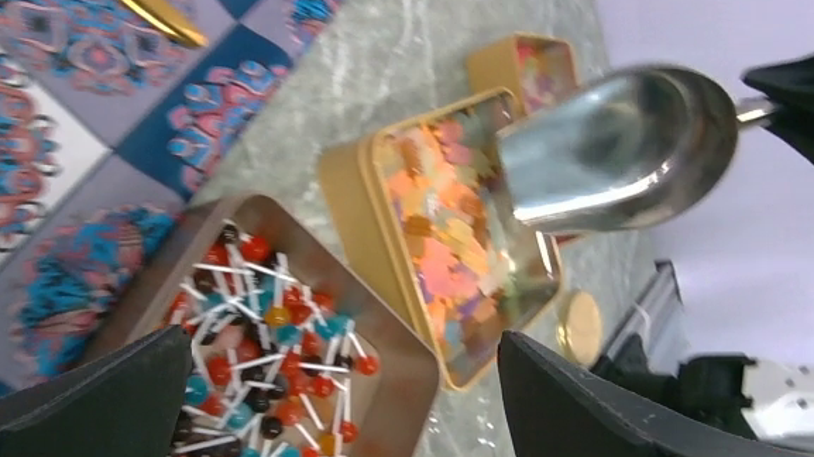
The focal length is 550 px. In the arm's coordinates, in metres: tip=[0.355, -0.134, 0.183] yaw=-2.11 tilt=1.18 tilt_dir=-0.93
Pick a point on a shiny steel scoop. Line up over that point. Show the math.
Shiny steel scoop: pixel (631, 151)
Spot straight below the gripper: (121, 345)
Gap right in the picture ≈ 0.277 m
Gap up in the picture ≈ 0.137 m
Picture right, in the arm's axes = (cos(yaw), sin(yaw)) = (cos(-2.11), sin(-2.11)) = (-0.513, -0.858)
Picture up, in the arm's axes = (-sin(yaw), cos(yaw)) = (0.858, -0.513)
Move = gap right × picture right + gap up × picture up = 0.277 × (-0.513, -0.858) + 0.137 × (0.858, -0.513) = (-0.025, -0.308) m
Goal = tip + move = (0.355, -0.134) + (-0.025, -0.308) = (0.330, -0.442) m
Length of the move = √((-0.025)² + (-0.308)²) = 0.309 m
Lined up before the move (within 0.02 m)? 0.309 ≥ 0.02, so no
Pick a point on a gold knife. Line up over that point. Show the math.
Gold knife: pixel (158, 17)
Spot straight below the gripper: (121, 345)
Gap right in the picture ≈ 0.002 m
Gap up in the picture ≈ 0.175 m
Picture right, in the arm's axes = (cos(yaw), sin(yaw)) = (cos(-2.11), sin(-2.11)) = (-0.513, -0.858)
Picture up, in the arm's axes = (-sin(yaw), cos(yaw)) = (0.858, -0.513)
Move = gap right × picture right + gap up × picture up = 0.002 × (-0.513, -0.858) + 0.175 × (0.858, -0.513) = (0.149, -0.091) m
Goal = tip + move = (0.355, -0.134) + (0.149, -0.091) = (0.504, -0.225) m
Length of the move = √(0.149² + (-0.091)²) = 0.175 m
Lined up before the move (within 0.02 m)? 0.175 ≥ 0.02, so no
